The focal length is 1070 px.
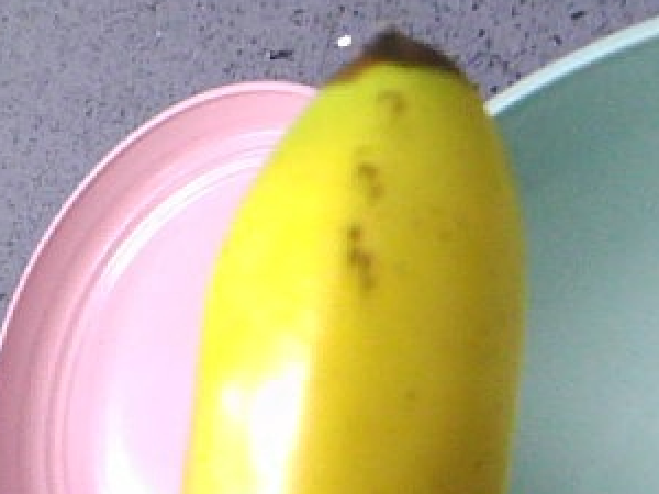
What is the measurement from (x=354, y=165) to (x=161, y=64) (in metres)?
0.35

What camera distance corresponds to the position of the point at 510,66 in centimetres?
33.6

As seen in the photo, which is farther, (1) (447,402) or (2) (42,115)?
(2) (42,115)

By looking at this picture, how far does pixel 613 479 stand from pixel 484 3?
16.4 centimetres

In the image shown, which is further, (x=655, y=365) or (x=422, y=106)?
(x=655, y=365)

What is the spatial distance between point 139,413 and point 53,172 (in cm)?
14.3

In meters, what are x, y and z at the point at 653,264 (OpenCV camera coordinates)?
(0.068, 0.004, 0.239)

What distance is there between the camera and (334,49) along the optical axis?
1.267 ft

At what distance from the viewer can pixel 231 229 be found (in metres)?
0.12

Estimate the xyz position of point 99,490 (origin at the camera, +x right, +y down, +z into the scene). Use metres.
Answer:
(-0.082, 0.087, 0.373)

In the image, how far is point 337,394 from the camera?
0.10 metres

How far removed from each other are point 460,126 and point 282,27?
0.30 meters

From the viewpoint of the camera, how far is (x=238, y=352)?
108 mm

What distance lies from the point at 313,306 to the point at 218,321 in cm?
1.3

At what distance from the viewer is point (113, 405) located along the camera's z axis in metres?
0.39

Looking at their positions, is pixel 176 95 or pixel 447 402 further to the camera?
pixel 176 95

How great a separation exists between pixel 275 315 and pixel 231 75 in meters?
0.32

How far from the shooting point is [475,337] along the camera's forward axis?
107mm

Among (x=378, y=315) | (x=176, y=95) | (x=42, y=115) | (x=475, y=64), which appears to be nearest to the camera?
(x=378, y=315)

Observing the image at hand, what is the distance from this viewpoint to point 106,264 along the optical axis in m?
0.41

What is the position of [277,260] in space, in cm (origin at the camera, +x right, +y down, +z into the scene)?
(-0.5, 0.1, 10.8)

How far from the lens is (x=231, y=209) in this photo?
38.2 centimetres

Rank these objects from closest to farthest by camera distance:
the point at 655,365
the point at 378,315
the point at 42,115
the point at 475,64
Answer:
the point at 378,315, the point at 655,365, the point at 475,64, the point at 42,115
